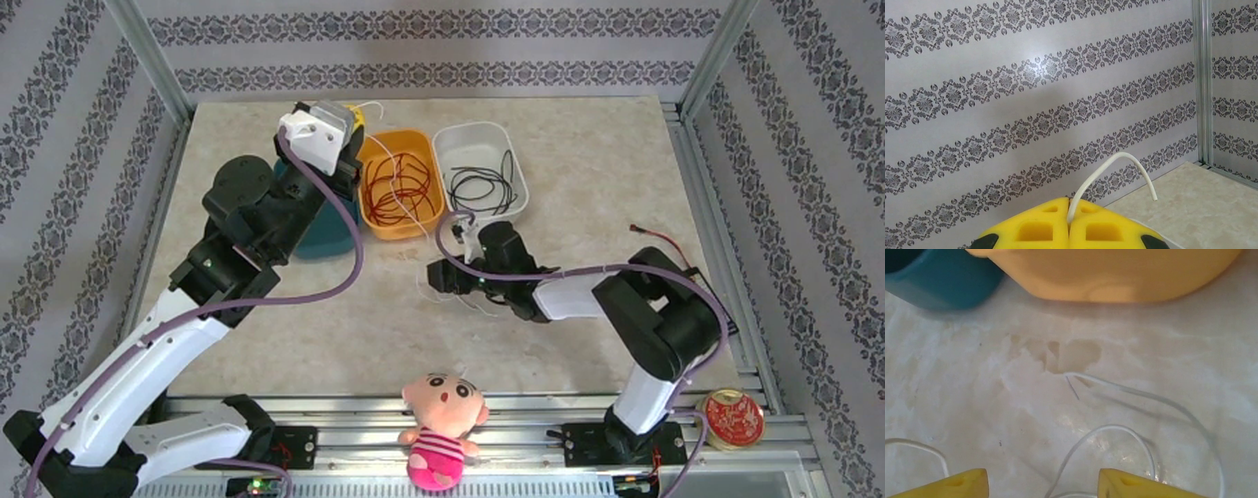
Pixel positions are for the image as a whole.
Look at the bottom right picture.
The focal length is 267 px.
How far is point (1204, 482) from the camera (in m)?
0.107
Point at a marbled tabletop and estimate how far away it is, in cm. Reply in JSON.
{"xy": [961, 372], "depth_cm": 21.7}
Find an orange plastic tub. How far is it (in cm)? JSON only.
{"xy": [1129, 264], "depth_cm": 11.0}
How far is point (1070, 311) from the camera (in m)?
0.178
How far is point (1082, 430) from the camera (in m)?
0.143
